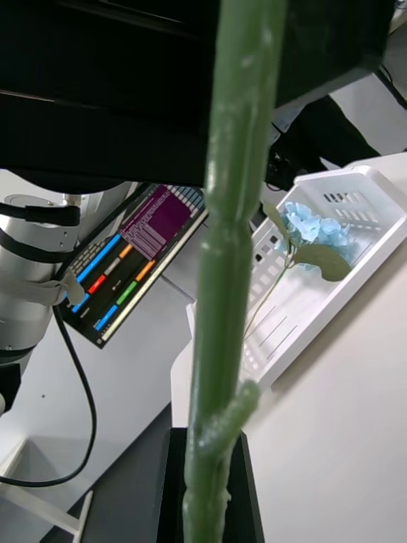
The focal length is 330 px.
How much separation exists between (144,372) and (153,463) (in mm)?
611

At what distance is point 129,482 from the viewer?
89.72 inches

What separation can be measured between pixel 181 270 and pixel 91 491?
194.6cm

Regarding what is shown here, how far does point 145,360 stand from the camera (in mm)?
2467

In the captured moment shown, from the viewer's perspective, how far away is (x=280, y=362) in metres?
0.469

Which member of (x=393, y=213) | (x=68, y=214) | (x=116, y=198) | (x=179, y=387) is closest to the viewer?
(x=68, y=214)

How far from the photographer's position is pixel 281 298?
644 mm

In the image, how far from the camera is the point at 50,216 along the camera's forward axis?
181 mm

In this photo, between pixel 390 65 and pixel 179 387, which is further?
pixel 390 65

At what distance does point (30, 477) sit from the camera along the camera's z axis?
258.1cm

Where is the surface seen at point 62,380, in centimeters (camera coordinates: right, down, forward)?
(-100.1, 78.9, 242.6)

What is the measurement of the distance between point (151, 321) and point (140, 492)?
1090 millimetres

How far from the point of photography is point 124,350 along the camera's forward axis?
242.6cm

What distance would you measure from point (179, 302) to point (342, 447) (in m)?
2.069

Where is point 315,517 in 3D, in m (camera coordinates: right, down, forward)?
(0.113, 0.237, 0.320)

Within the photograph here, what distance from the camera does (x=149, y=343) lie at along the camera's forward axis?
2439 millimetres

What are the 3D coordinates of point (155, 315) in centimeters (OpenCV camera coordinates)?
(-31.2, 30.4, 239.2)

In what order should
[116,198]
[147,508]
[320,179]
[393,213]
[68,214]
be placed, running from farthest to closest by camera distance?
[147,508] > [320,179] > [393,213] > [116,198] > [68,214]

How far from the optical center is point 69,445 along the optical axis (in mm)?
2561

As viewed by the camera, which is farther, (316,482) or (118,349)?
(118,349)

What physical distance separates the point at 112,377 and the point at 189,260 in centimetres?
104.8

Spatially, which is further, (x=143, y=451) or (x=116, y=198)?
(x=143, y=451)

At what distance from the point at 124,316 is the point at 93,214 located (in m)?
1.620
